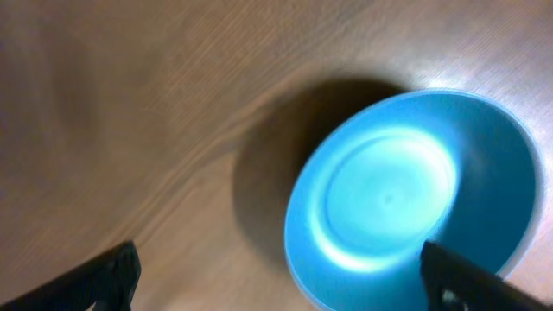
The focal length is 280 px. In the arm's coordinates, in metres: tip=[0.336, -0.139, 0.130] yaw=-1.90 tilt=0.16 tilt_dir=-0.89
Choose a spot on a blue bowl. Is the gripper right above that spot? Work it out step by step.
Blue bowl: at (423, 173)
Where the gripper would land: (260, 147)
Error right in the picture: about 0.145 m
Error up in the picture: about -0.025 m
Picture right, in the arm's axes = (cos(yaw), sin(yaw)) = (cos(-1.90), sin(-1.90)) = (-0.323, -0.946)
Picture up, in the arm's axes = (-sin(yaw), cos(yaw)) = (0.946, -0.323)
Move = error right * picture right + error up * picture up = 0.145 * (-0.323, -0.946) + (-0.025) * (0.946, -0.323) = (-0.070, -0.129) m
Goal = tip + move = (0.336, -0.139) + (-0.070, -0.129) = (0.266, -0.268) m
Distance to move = sqrt((-0.070)^2 + (-0.129)^2) = 0.147 m
Lined up (within 0.02 m)? 0.147 >= 0.02, so no
